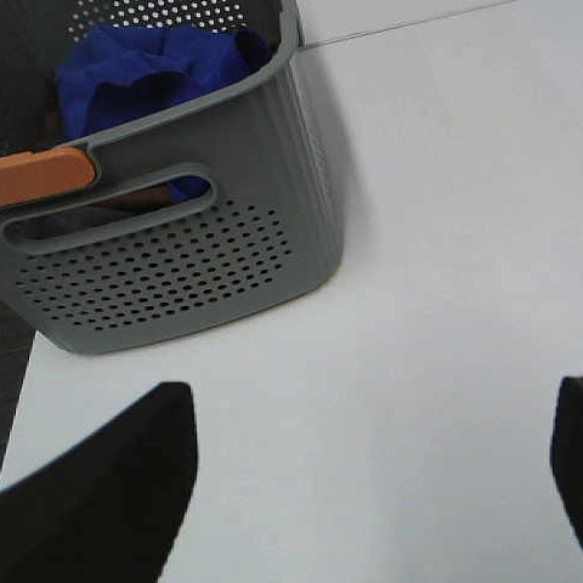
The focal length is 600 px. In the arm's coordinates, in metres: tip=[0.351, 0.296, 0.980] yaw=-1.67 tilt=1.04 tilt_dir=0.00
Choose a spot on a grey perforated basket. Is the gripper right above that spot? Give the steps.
Grey perforated basket: pixel (169, 267)
Spot straight below the gripper: below the image
Error right in the image: about -0.156 m
Error up in the image: about 0.188 m
Image right, in the arm's axes = (cos(yaw), sin(yaw)) = (cos(-1.67), sin(-1.67)) = (-0.099, -0.995)
Image up, in the arm's axes = (-sin(yaw), cos(yaw)) = (0.995, -0.099)
Move = error right * image right + error up * image up = -0.156 * (-0.099, -0.995) + 0.188 * (0.995, -0.099) = (0.203, 0.137) m
New position = tip + move = (0.351, 0.296) + (0.203, 0.137) = (0.554, 0.433) m
Distance to move = sqrt(0.203^2 + 0.137^2) = 0.245 m
Lined up (within 0.02 m)? 0.245 >= 0.02, so no
